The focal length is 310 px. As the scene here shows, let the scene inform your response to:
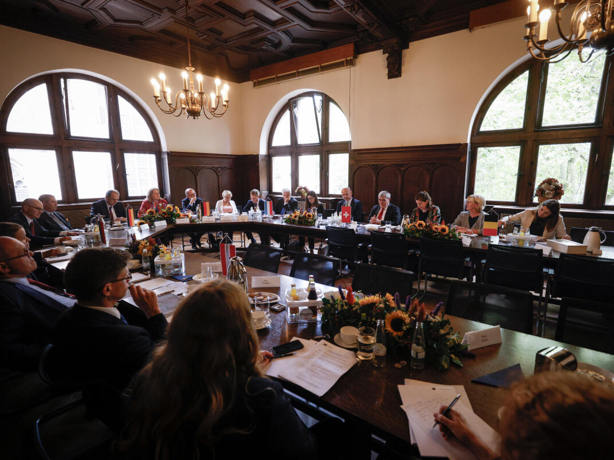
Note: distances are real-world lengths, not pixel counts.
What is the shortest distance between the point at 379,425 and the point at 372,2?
5.54 m

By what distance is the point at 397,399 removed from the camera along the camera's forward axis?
113 centimetres

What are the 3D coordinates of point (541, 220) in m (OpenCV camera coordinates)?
(3.00, -0.12, 3.82)

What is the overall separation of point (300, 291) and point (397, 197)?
4.92m

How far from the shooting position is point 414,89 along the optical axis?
5.88 metres

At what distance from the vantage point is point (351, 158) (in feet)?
22.6

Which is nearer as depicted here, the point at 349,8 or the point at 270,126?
the point at 349,8

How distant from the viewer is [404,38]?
574 cm

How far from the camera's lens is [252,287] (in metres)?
2.31

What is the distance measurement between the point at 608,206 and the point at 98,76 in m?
9.48

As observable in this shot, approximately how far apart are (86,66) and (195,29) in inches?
88.3

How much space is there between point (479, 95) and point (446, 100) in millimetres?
557

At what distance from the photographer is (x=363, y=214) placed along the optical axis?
18.8 ft

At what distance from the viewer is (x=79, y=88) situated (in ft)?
20.3

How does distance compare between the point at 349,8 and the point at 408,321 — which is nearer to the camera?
the point at 408,321

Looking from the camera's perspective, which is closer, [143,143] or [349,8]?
[349,8]

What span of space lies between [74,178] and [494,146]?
26.6 ft

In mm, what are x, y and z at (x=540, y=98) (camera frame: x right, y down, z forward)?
(3887, -2187, 4957)

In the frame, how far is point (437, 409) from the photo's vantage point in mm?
1071

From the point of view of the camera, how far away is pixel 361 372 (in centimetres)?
130

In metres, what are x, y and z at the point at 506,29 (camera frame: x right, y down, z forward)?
(3.23, -3.26, 4.85)

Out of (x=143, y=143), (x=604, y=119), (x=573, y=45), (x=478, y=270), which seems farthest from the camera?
(x=143, y=143)

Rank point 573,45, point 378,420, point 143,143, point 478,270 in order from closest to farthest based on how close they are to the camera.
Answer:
point 378,420 → point 573,45 → point 478,270 → point 143,143
